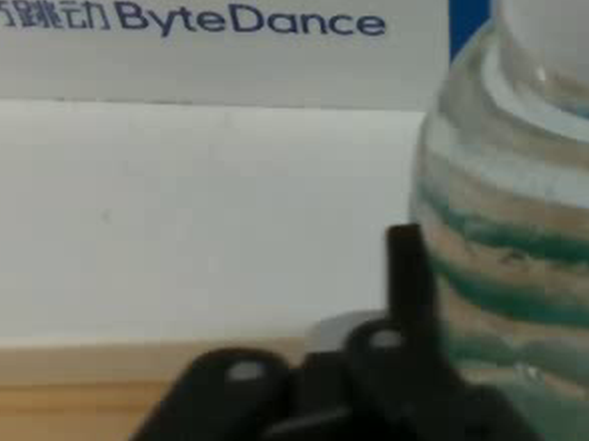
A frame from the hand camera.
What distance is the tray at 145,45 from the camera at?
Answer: about 347 millimetres
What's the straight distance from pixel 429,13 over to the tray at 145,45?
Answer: about 85 millimetres
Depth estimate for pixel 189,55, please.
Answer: about 346 millimetres
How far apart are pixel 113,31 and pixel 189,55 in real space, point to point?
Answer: about 22 millimetres
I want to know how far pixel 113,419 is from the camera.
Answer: about 312 millimetres
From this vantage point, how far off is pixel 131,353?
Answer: about 314 millimetres
